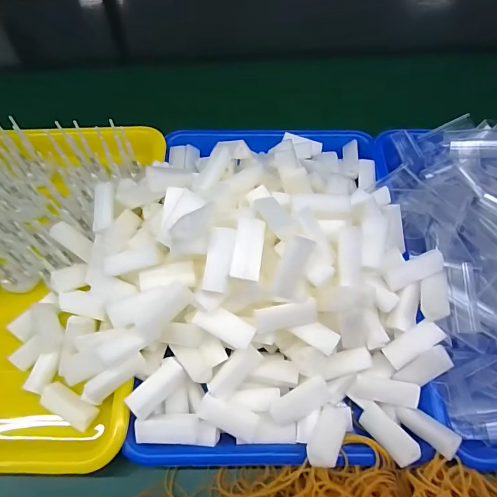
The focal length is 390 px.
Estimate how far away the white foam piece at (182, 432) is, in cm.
29.1
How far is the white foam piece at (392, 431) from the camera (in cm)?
28.6
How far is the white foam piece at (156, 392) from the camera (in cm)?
29.1
